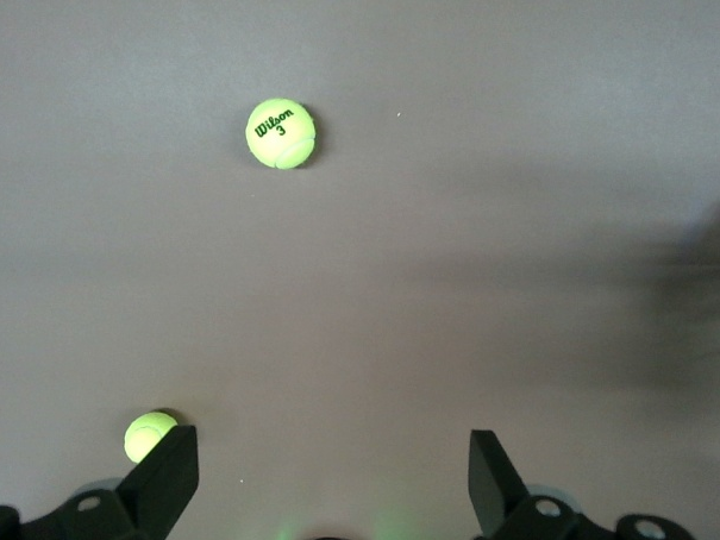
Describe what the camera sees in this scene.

Two yellow-green tennis balls rest on a plain grey surface, one in the open and one partly hidden behind the left gripper finger. Two black gripper fingers reach in from the bottom of the view. A dark, blurry shape or shadow is at the right edge.

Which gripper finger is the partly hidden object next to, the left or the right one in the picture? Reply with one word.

Left

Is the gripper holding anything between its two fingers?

No, there is nothing held between the fingers.

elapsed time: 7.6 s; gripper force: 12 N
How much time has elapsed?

7.6 s

Which is nearer in depth, the spot at x=111, y=482 or the ball at pixel x=281, y=133?

the ball at pixel x=281, y=133

Can you estimate how far the ball at pixel x=281, y=133 is from the spot at x=692, y=516?

My estimate is 750 mm.

